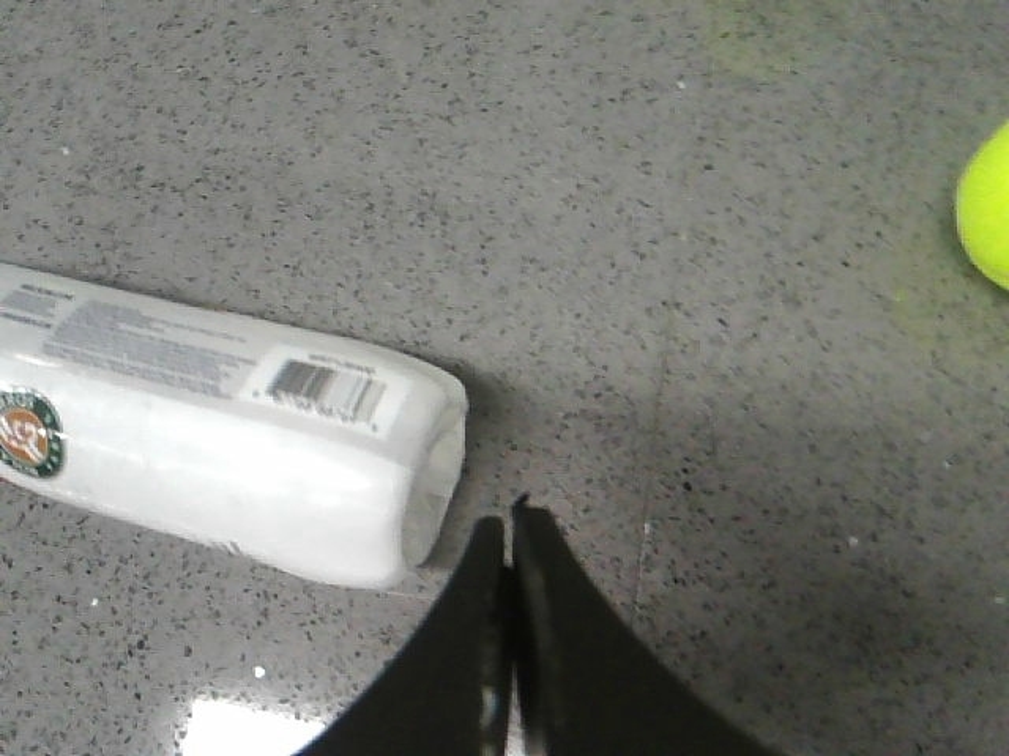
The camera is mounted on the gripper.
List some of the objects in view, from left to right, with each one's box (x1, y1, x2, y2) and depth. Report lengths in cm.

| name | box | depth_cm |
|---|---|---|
| white plastic bottle | [0, 263, 467, 587] | 21.4 |
| yellow-green ball | [957, 123, 1009, 290] | 24.7 |

